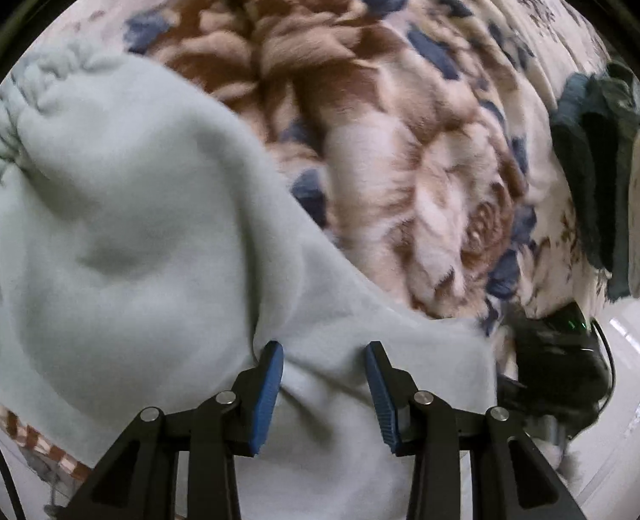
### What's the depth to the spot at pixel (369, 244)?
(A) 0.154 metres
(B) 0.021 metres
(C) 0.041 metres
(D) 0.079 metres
(A)

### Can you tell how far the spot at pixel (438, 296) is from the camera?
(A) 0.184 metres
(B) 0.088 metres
(A)

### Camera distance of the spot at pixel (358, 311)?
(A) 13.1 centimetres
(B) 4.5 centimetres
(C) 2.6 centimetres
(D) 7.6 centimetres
(A)

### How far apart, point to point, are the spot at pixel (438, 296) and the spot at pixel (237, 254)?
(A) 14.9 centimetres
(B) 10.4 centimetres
(A)

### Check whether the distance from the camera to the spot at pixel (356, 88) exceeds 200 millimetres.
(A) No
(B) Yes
(A)

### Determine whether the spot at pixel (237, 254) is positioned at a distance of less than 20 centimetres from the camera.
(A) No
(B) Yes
(B)

